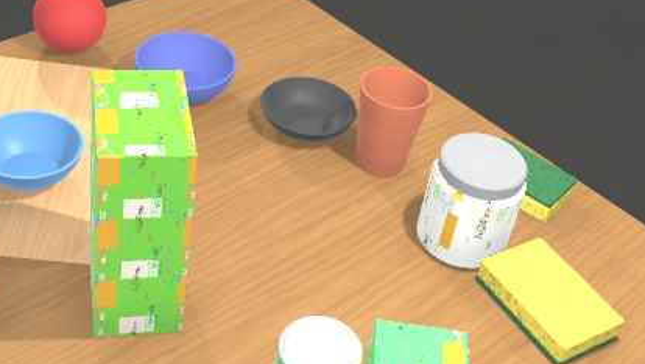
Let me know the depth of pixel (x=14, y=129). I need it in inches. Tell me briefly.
36.5 inches from the camera.
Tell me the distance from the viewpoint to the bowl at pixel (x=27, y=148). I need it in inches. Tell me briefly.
The bowl at pixel (x=27, y=148) sits about 36.7 inches away.
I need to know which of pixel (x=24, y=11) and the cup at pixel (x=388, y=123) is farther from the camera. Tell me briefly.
Pixel (x=24, y=11), by depth.
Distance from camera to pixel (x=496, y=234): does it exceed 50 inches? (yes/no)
no
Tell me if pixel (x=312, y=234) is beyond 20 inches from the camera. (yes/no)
yes
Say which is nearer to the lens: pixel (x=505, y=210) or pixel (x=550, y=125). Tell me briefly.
Going with pixel (x=505, y=210).
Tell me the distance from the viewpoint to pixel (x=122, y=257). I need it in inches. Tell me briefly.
Around 29.0 inches.
